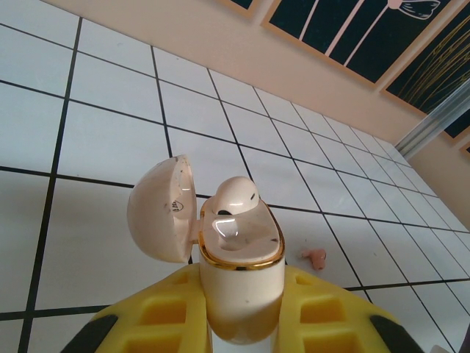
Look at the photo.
Not the length, the width: how wide is the pale earbud (cm)?
approx. 1.5 cm
